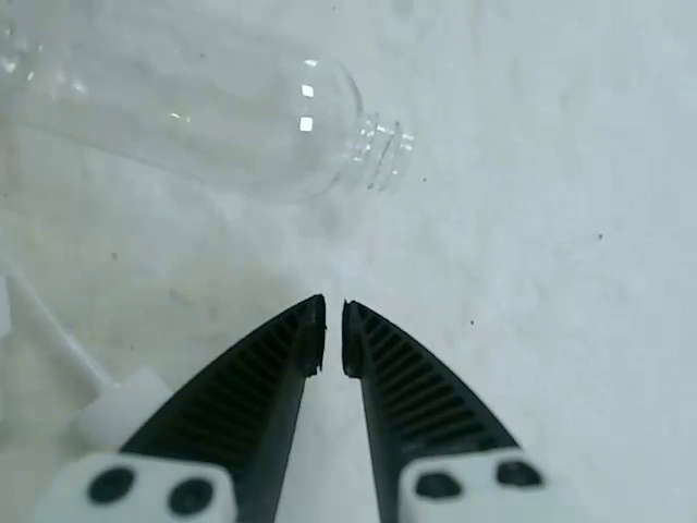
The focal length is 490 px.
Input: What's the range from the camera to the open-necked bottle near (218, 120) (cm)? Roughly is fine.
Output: 16 cm
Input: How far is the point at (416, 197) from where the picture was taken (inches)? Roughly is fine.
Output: 6 in
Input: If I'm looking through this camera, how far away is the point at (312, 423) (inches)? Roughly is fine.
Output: 6 in
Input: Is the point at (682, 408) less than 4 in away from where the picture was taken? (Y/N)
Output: N
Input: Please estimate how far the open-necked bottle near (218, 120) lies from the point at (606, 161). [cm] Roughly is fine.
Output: 13 cm
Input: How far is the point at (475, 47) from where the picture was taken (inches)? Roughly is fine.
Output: 7 in
